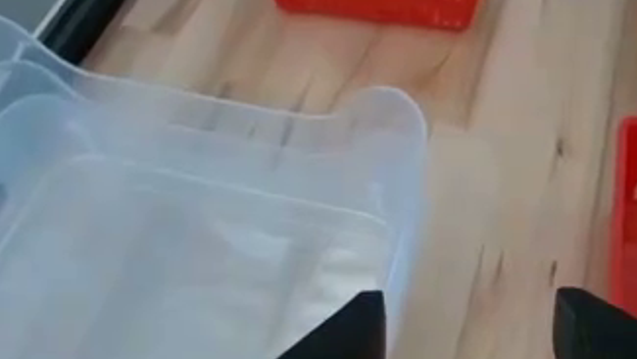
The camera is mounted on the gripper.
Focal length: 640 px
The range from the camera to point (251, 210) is 36 cm.
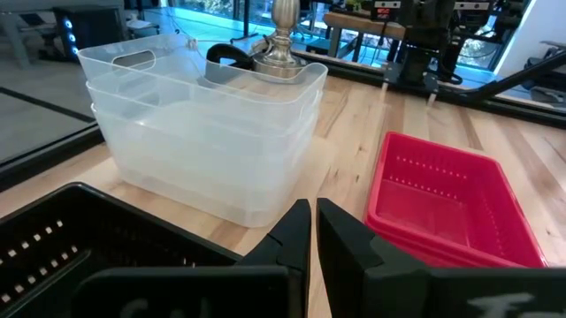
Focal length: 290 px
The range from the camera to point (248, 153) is 22 cm.
